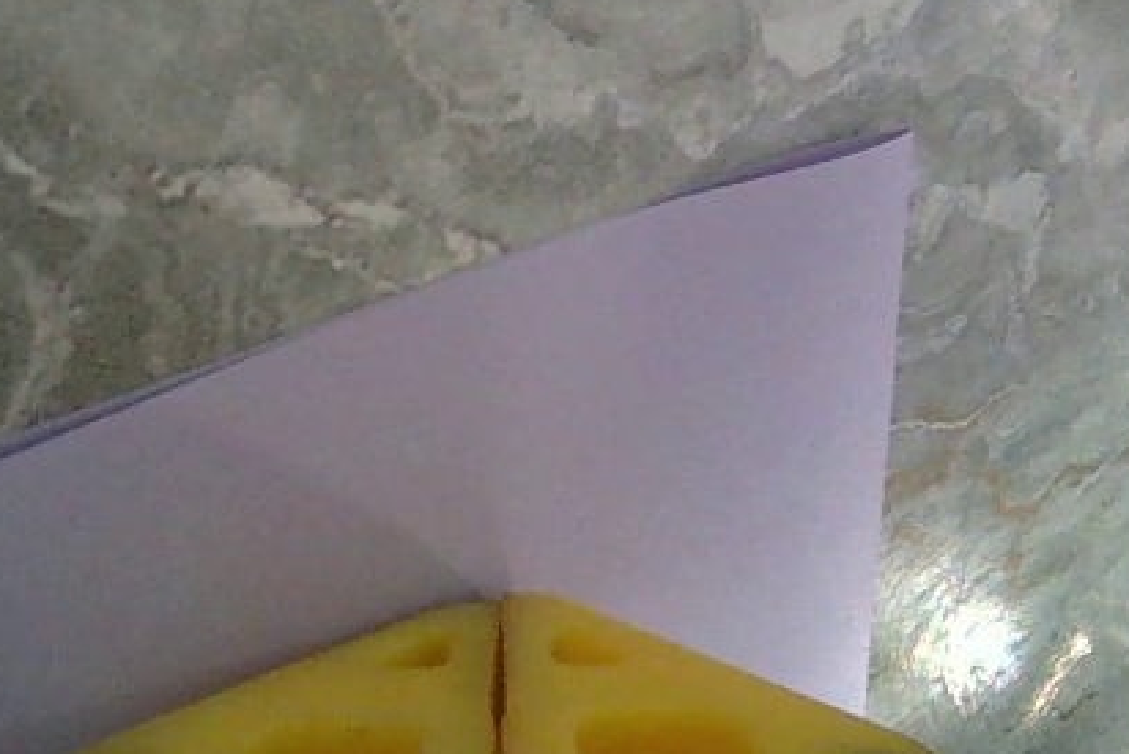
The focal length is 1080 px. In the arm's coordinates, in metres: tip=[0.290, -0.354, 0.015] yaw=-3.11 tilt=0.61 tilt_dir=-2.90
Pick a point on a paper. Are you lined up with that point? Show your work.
Paper: at (631, 415)
Where the gripper would land, going straight down: (488, 653)
Gap right in the image ≈ 0.015 m
Gap up in the image ≈ 0.019 m
Image right, in the arm's axes = (cos(yaw), sin(yaw)) = (cos(-3.11), sin(-3.11)) = (-1.000, -0.032)
Image up, in the arm's axes = (-sin(yaw), cos(yaw)) = (0.032, -1.000)
Move = gap right × image right + gap up × image up = 0.015 × (-1.000, -0.032) + 0.019 × (0.032, -1.000) = (-0.014, -0.019) m
New position = tip + move = (0.290, -0.354) + (-0.014, -0.019) = (0.276, -0.373) m
Length of the move = √((-0.014)² + (-0.019)²) = 0.024 m
Lined up (within 0.02 m)? 0.024 ≥ 0.02, so no
